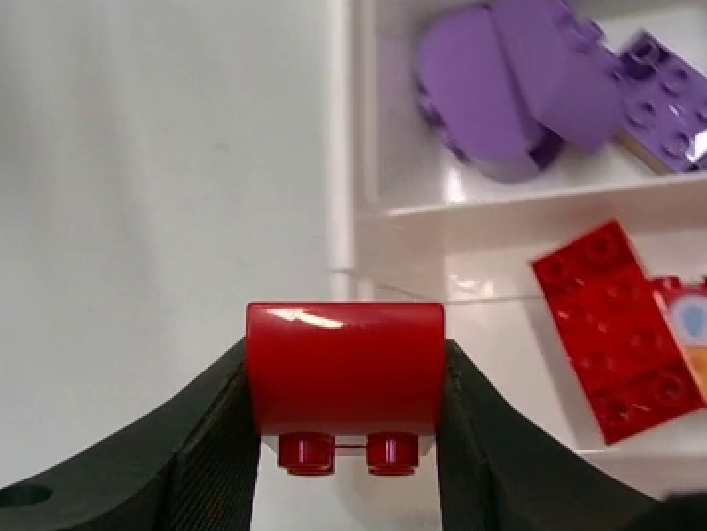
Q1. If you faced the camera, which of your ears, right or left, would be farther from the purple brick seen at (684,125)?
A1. Right.

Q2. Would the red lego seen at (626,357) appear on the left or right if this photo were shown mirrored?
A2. Left.

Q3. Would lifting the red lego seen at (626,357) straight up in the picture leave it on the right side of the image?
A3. Yes.

